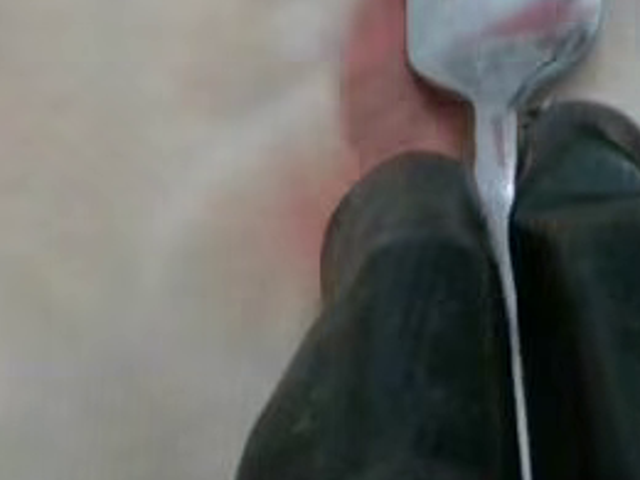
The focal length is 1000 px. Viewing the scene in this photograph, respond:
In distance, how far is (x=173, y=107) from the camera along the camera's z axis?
13.0cm

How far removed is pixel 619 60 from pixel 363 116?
31mm

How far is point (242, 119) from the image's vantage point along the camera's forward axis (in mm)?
125

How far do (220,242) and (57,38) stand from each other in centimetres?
4.5

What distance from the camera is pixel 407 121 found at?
0.387 ft

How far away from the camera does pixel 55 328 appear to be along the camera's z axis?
115 millimetres

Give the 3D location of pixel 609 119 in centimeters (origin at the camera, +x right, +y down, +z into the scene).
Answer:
(3.3, -1.4, 11.0)

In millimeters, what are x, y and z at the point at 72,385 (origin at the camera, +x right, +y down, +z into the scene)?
(-26, 16, 110)

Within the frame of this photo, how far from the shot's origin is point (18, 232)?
12.4cm

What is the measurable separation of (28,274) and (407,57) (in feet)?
0.168

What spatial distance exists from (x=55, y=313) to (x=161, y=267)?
0.042 ft

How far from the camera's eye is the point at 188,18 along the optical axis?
138 millimetres

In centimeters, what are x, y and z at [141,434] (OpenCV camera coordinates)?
(-1.8, 2.0, 10.4)

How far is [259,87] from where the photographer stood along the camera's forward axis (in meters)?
0.128

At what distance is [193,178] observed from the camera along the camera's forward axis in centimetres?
12.2

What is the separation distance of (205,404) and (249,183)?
0.093 ft

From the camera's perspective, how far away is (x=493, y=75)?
0.393 feet

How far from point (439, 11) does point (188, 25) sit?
0.113 ft
